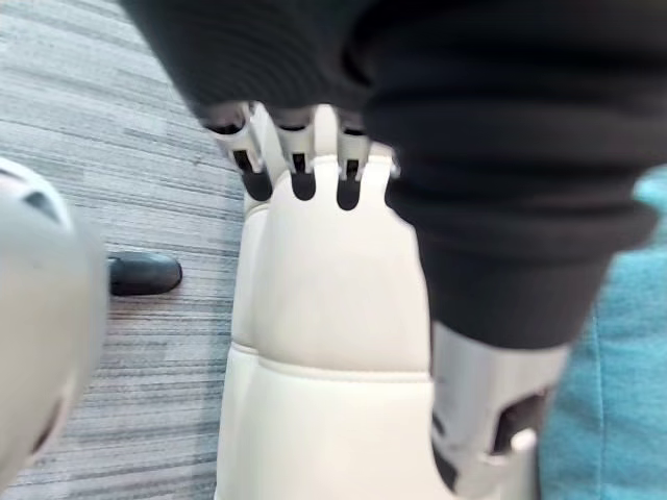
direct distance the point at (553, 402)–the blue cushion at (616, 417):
40 millimeters
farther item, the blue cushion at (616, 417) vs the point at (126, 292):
The point at (126, 292)
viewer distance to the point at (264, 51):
57 millimeters
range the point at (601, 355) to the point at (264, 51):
301 millimeters
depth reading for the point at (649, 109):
40 millimeters
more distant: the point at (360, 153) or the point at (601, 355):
The point at (601, 355)
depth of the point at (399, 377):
244 millimeters
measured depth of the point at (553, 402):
256 millimeters
